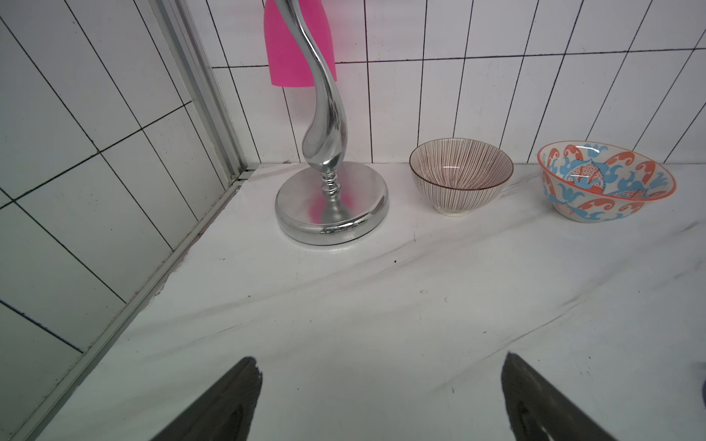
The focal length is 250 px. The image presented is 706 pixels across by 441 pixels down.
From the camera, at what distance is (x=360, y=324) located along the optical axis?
211mm

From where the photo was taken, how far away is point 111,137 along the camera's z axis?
307 millimetres

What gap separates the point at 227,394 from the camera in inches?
3.33

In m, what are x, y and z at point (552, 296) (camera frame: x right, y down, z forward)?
(0.173, 0.062, 0.210)

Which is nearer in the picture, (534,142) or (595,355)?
(595,355)

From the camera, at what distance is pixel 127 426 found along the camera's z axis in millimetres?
178

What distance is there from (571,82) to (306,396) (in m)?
0.477

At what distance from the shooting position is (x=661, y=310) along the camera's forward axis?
0.629 feet

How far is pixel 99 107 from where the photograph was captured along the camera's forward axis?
294mm

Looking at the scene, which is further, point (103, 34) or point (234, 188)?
point (234, 188)

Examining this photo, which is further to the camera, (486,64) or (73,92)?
(486,64)

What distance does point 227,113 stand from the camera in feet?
1.448

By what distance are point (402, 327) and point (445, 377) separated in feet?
0.145

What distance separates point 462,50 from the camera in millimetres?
339

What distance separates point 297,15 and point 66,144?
25.3 cm

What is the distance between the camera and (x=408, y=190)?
1.112 ft

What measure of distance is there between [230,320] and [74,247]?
7.52 inches

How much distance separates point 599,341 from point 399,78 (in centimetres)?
35.9

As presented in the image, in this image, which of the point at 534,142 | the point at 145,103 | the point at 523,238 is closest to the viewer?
the point at 523,238

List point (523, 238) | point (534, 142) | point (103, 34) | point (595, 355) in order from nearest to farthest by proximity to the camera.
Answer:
1. point (595, 355)
2. point (523, 238)
3. point (103, 34)
4. point (534, 142)

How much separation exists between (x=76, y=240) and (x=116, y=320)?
8.7 centimetres

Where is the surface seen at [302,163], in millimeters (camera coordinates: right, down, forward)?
(-83, -91, 443)

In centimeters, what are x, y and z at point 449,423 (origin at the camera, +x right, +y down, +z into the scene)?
(6.1, 12.0, 15.7)
